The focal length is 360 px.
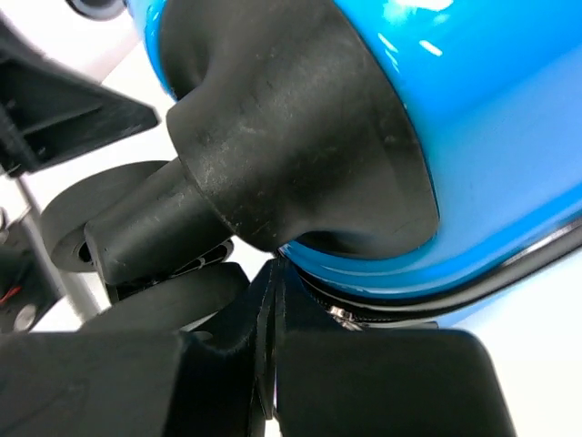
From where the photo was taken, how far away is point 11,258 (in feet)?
1.434

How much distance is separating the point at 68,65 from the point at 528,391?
2.541 feet

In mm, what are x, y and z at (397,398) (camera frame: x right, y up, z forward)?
(9, -15, 30)

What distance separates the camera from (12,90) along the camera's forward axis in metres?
0.213

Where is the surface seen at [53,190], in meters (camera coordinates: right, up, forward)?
(-0.346, 0.044, 0.514)

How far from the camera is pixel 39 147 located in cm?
22.6

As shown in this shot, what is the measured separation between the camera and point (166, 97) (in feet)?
1.636

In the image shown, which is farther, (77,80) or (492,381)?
(77,80)

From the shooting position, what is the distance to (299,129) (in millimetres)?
81

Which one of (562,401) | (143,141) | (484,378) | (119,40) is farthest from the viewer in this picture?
(119,40)

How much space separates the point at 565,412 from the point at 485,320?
5.8 cm

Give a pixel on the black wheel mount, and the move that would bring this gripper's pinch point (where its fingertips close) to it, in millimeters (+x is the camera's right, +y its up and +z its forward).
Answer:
(291, 137), offset (5, 38, -67)

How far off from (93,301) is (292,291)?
34.7 centimetres

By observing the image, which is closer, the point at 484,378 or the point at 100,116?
the point at 484,378

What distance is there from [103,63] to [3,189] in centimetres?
27.8

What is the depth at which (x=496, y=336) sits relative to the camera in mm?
217

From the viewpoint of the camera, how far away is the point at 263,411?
0.075 metres

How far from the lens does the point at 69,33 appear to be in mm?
606
